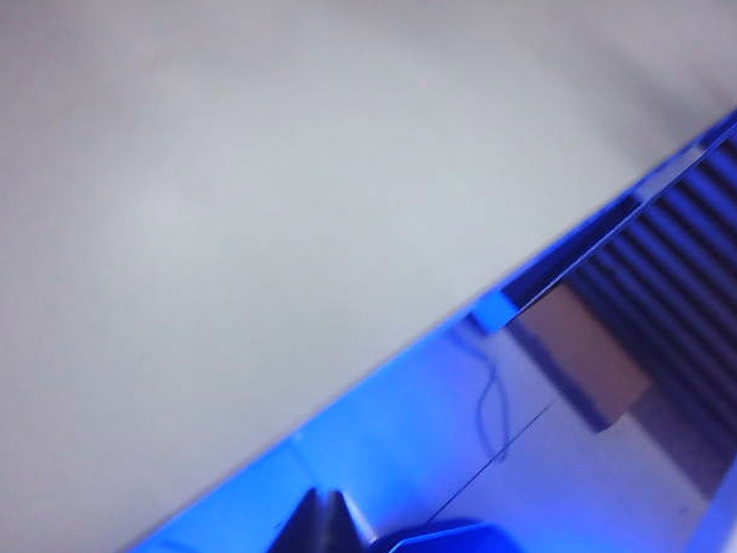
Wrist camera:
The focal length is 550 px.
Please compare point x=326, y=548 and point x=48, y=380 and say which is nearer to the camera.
point x=326, y=548
